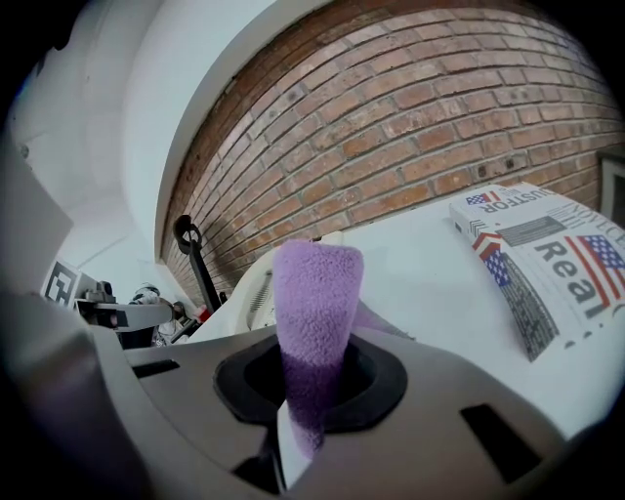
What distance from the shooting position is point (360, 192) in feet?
1.291

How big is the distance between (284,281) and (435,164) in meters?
0.450

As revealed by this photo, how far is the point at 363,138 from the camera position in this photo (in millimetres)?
321

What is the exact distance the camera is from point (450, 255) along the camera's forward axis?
0.157 meters

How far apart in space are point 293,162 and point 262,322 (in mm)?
443

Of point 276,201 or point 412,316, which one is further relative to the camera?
point 276,201

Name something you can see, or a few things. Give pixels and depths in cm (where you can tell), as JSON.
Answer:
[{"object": "folded newspaper", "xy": [546, 265]}, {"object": "phone", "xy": [256, 291], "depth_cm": 19.8}, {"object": "fleecy cloth", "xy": [313, 303], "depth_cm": 5.9}]

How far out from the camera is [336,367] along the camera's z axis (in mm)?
63

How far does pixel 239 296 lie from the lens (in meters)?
0.191

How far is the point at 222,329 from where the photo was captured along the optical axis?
0.274 meters

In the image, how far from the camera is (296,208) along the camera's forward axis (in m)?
0.495

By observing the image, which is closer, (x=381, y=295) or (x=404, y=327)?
(x=404, y=327)

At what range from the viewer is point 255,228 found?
61.5 cm

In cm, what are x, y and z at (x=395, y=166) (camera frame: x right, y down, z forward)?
(20.9, -21.4, 32.6)

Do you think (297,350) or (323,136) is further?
(323,136)

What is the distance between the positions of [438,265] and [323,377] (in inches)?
7.42

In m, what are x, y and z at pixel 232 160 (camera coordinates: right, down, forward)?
(-0.327, -0.354, 0.495)

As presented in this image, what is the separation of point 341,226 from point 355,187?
12.7 cm
